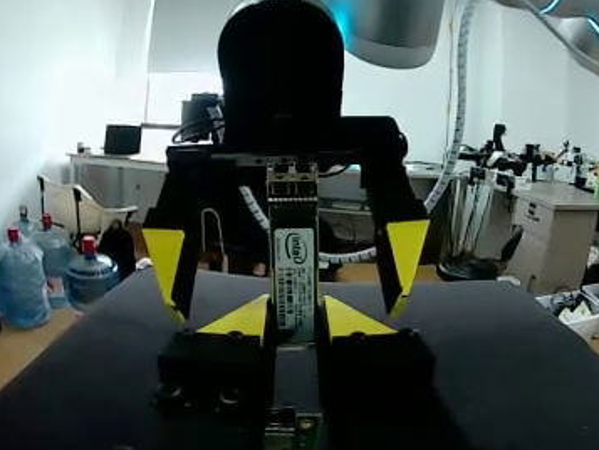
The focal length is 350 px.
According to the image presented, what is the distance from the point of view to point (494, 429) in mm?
263

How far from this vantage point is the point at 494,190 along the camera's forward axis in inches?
80.80

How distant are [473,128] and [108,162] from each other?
2972mm

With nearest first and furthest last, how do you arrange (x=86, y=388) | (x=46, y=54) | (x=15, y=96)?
(x=86, y=388), (x=15, y=96), (x=46, y=54)

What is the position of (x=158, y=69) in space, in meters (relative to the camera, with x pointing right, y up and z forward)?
(-1.258, 1.333, 2.720)

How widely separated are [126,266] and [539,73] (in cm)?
365.8

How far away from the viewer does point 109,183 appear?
292.4cm

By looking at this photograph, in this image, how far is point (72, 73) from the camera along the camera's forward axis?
2.106 m

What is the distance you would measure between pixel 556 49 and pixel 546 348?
344.1 centimetres

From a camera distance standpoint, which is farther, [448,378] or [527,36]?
[527,36]

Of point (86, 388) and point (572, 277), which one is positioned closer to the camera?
point (86, 388)

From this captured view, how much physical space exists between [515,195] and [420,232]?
2029mm

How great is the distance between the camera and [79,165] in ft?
7.905

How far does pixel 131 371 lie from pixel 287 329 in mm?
294

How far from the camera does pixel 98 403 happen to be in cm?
26.6

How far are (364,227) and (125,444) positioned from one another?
9.191ft

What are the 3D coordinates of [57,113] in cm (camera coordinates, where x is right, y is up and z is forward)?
(-177.0, 73.6, 203.9)

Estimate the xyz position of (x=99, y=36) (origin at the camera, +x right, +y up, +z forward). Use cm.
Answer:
(-170.6, 152.0, 231.2)

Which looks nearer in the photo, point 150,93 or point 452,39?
point 452,39

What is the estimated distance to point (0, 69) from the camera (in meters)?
1.379

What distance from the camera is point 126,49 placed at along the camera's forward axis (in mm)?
2671

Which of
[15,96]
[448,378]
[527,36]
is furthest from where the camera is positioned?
[527,36]

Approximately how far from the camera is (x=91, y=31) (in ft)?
7.173
